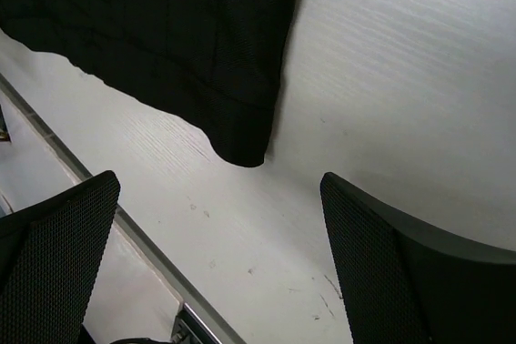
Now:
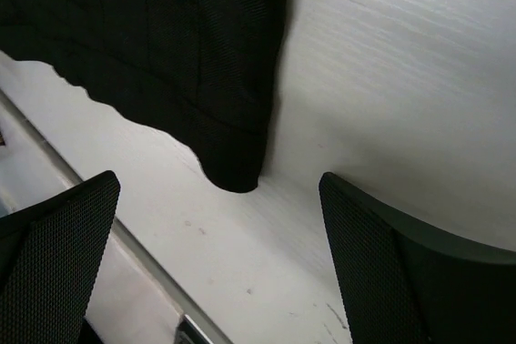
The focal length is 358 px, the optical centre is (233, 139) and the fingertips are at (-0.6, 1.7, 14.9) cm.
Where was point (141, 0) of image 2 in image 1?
out of view
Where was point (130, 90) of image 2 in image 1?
[146, 75]
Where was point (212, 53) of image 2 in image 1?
[228, 35]
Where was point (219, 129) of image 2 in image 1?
[231, 107]
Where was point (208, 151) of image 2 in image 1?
[219, 128]
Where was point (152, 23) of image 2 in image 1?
[172, 11]
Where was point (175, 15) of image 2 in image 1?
[194, 2]
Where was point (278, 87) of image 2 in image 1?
[285, 69]
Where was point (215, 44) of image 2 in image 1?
[231, 27]
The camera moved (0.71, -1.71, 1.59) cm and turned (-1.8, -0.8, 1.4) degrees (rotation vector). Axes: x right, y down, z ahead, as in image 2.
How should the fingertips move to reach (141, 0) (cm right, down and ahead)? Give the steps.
In image 1: out of view, so can't triangulate
Depth ≈ 16.9 cm
Right of the camera = (x - centre x) × depth / focal length = (141 - 233) × 16.9 / 358 = -4.3 cm
Down from the camera = (y - centre y) × depth / focal length = (0 - 139) × 16.9 / 358 = -6.6 cm
From the fingertips = (right, down, depth) - fingertips = (-4.3, -6.6, 16.9) - (-0.6, 1.7, 14.9) = (-3.7, -8.3, 2.0) cm
If I closed now, would that point be between the fingertips? no
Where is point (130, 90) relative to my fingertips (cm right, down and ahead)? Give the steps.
In image 1: (146, 75)
Lens distortion: small
Without the rotation = (146, 75) rotated by (1.8, 0.8, -1.4) degrees = (149, 66)
Disparity in y = 66 - 90 = -24 px
Pixels from centre = 66 - 139 = -73 px
Depth = (focal length × move down - pixels from centre × move ahead) / disparity = (358 × (-1.71) - (-73) × 1.59) / (-24) = (-612.18 - (-116.07)) / (-24) = -496.11 / (-24) = 20.7 cm
Right of the camera = (x - centre x) × depth / focal length = (130 - 233) × 20.7 / 358 = -6.0 cm
Down from the camera = (y - centre y) × depth / focal length = (90 - 139) × 20.7 / 358 = -2.8 cm
From the fingertips = (right, down, depth) - fingertips = (-6.0, -2.8, 20.7) - (-0.6, 1.7, 14.9) = (-5.4, -4.5, 5.8) cm
If I closed now, would that point be between the fingertips? no
